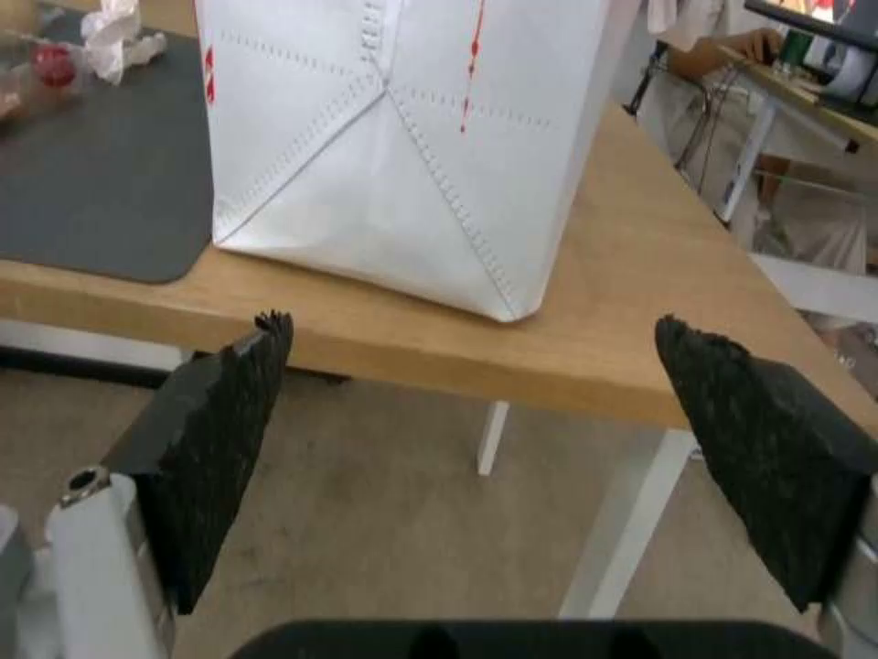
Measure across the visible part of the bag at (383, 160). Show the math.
Actual size ~ 21.5 cm
Opposite edges: (212, 160), (584, 160)
Apparent size = 584 - 212 = 372 px
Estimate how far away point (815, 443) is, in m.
0.078
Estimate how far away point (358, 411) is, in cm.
125.9
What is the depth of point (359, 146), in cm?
23.5
